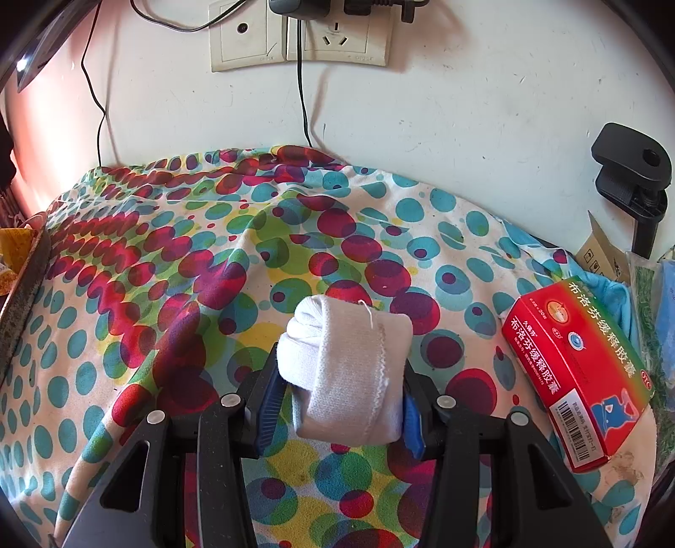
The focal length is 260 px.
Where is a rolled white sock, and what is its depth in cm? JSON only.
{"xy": [349, 371], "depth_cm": 8.1}
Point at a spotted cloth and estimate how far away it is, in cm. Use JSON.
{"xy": [168, 269], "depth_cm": 16.1}
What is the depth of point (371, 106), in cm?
18.1
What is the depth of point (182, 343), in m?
0.109
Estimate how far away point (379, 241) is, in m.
0.185
